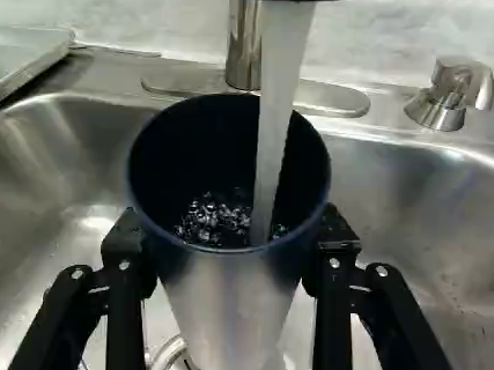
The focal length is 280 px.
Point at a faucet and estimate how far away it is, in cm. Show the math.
Position in the image: (462, 81)
Edge pixels: (432, 129), (478, 62)
Size in pixels = √((478 - 432)² + (129 - 62)²) = 81 px
Physical size ≈ 7.0 cm
Depth = focal length × physical size / size in pixels = 280 × 7.0 / 81 = 24.2 cm
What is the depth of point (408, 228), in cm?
30.4
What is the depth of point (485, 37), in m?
0.298
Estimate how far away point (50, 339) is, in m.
0.093
